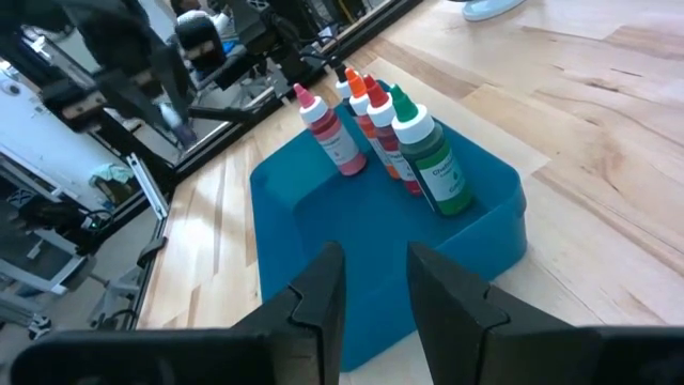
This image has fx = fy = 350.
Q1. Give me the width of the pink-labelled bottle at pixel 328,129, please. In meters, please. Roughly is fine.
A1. 0.03 m

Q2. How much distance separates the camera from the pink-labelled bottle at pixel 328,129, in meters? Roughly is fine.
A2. 0.37 m

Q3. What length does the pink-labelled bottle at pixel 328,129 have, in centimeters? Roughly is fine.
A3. 12 cm

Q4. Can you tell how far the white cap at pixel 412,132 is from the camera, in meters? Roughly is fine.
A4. 0.24 m

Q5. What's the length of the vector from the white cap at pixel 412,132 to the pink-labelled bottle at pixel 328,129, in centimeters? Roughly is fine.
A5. 15 cm

